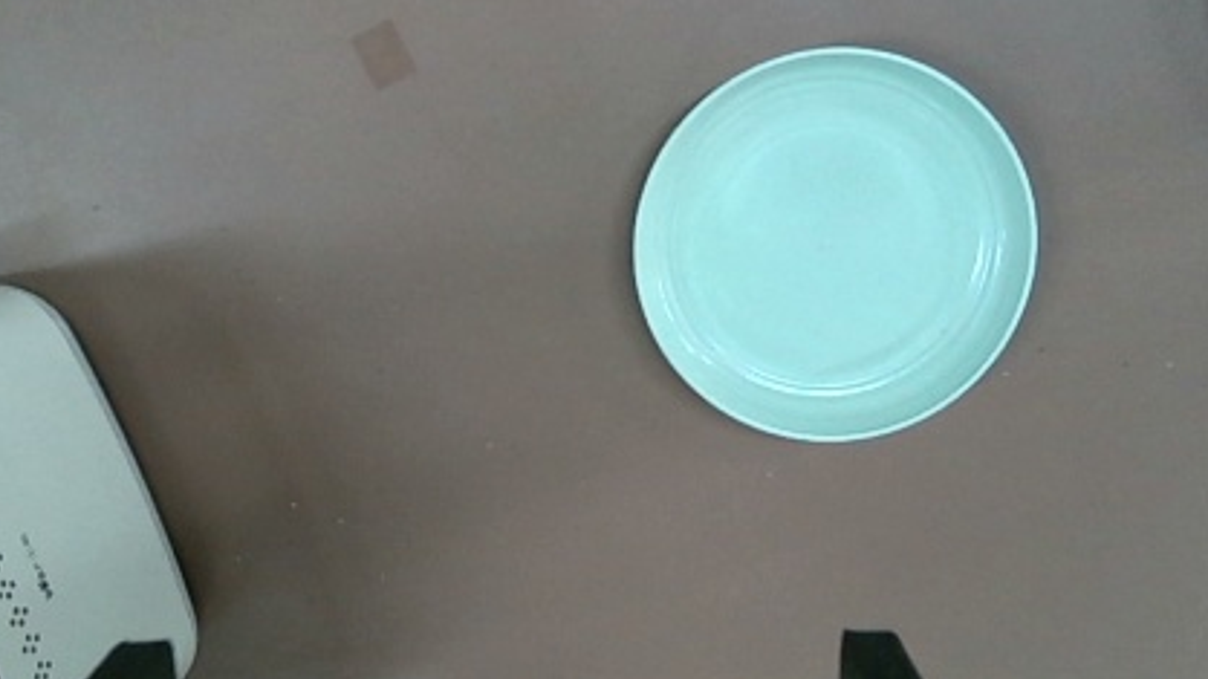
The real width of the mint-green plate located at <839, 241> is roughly 19.9 cm.
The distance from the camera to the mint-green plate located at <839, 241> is 57.1 cm.
